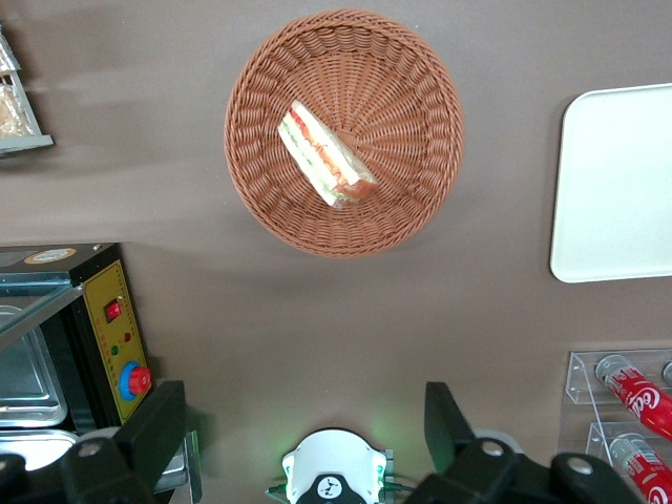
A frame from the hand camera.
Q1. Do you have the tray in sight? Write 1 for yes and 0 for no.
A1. 1

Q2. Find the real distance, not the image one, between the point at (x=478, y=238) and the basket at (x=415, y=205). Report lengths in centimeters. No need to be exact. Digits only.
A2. 12

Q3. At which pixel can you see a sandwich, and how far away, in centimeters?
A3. (x=323, y=153), 46 cm

